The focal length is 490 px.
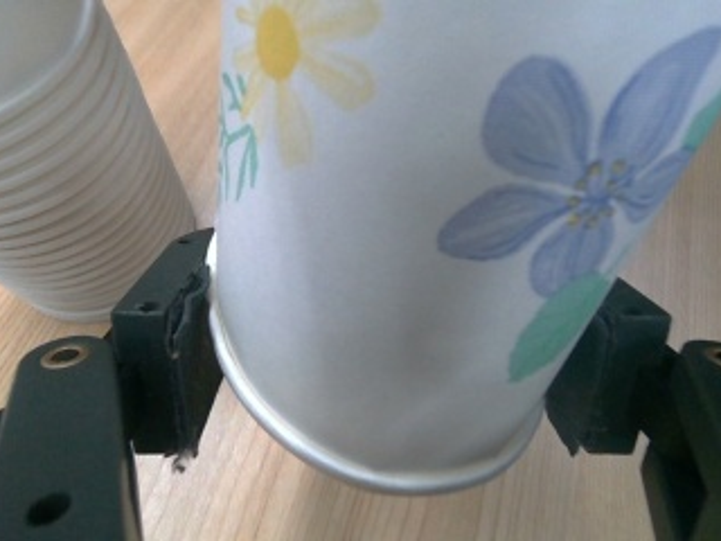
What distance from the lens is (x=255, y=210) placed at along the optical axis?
0.190 ft

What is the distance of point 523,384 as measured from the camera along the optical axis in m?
0.071

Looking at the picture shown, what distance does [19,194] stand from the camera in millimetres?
109

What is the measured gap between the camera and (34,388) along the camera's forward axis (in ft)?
0.206

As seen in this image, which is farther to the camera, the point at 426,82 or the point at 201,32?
the point at 201,32

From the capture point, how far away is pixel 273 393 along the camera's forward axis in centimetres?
7.4

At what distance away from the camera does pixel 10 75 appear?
0.300 feet

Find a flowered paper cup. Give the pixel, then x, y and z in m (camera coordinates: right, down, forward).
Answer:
(399, 226), at (0.004, -0.005, 0.051)

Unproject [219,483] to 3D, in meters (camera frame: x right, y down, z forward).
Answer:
(-0.046, 0.070, 0.157)

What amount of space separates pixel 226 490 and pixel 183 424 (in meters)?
0.090

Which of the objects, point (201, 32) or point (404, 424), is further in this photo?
point (201, 32)

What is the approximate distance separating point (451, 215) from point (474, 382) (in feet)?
0.089

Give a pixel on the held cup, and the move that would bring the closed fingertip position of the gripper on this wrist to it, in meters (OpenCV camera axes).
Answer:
[7, 147], offset (-0.079, -0.028, -0.014)

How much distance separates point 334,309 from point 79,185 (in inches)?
3.70

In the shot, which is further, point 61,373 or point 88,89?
point 88,89

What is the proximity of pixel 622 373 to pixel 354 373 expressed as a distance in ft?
0.149

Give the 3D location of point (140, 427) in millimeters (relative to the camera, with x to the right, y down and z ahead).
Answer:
(-36, 26, 79)

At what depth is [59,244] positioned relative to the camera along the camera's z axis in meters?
0.128

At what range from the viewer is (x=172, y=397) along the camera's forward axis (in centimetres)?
7.7
